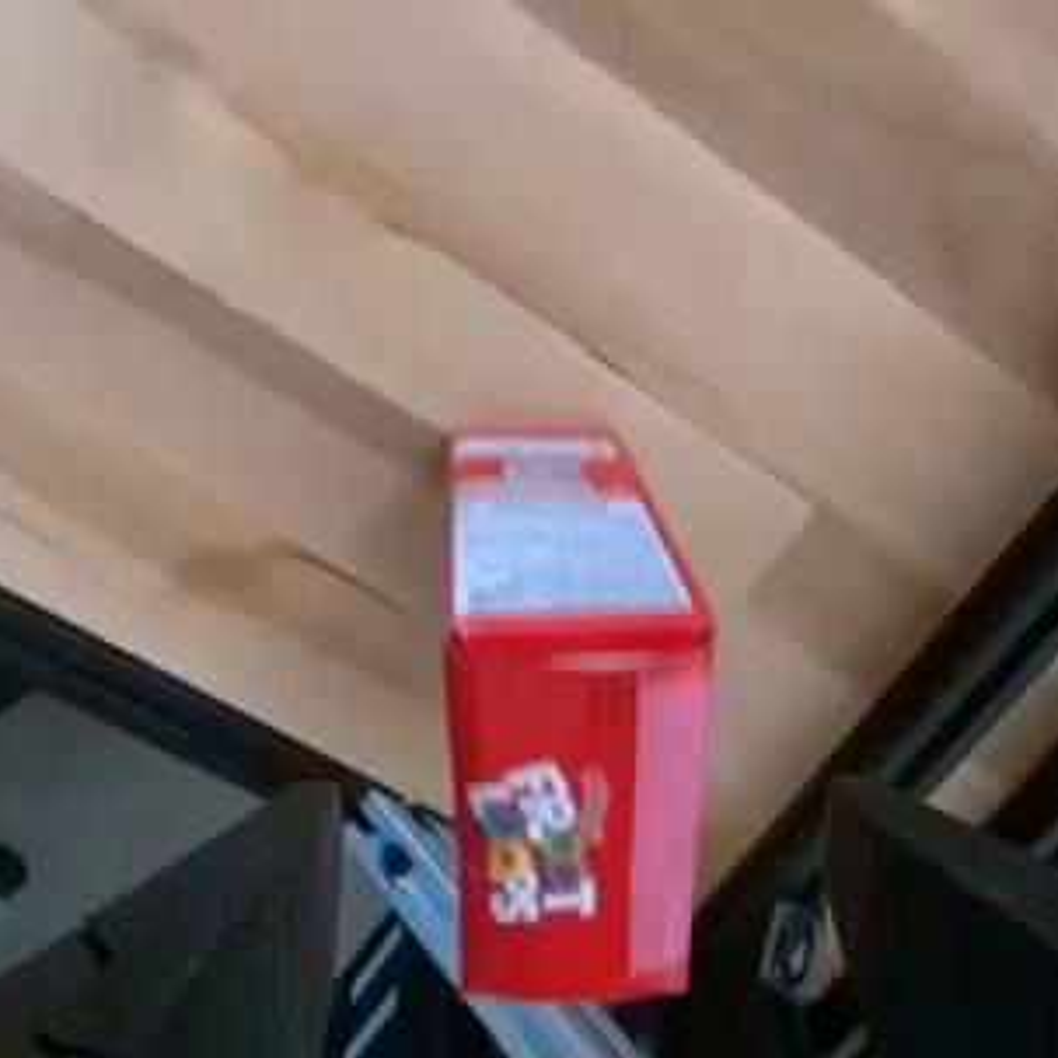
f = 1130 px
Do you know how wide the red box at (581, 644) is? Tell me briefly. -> The breadth of the red box at (581, 644) is about 1.6 in.
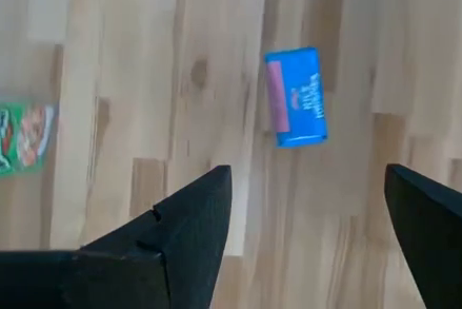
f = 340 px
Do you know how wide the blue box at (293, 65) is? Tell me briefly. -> The breadth of the blue box at (293, 65) is about 1.6 in.
